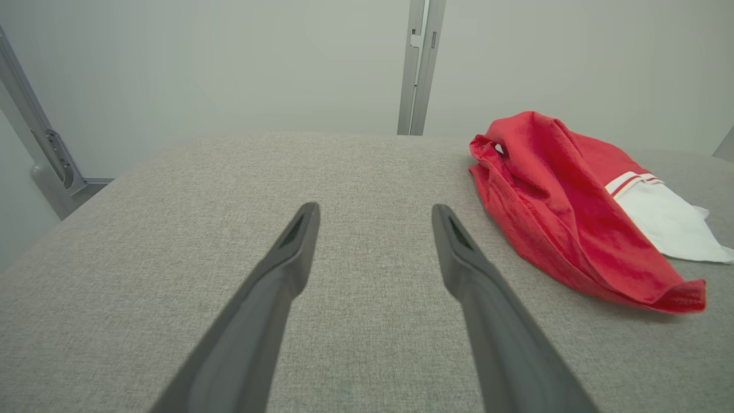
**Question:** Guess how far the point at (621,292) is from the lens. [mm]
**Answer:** Approx. 188 mm

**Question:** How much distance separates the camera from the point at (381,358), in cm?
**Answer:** Approx. 17.6 cm

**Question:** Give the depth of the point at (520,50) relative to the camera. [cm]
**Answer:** Approx. 66.7 cm

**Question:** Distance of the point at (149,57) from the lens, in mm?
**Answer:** Approx. 668 mm

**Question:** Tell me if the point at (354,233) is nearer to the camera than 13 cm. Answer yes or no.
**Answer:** No

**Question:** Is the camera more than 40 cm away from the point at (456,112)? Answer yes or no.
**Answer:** Yes

